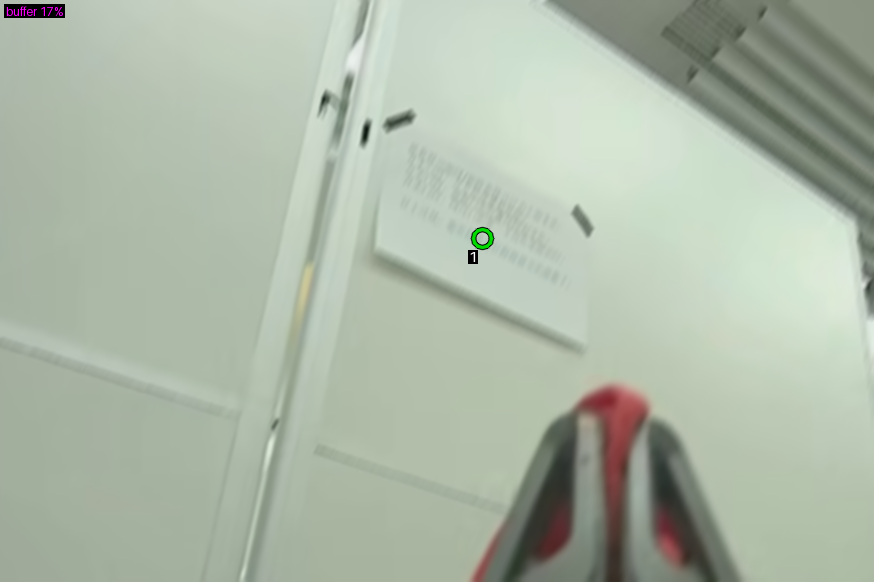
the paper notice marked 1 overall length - 0.292 meters
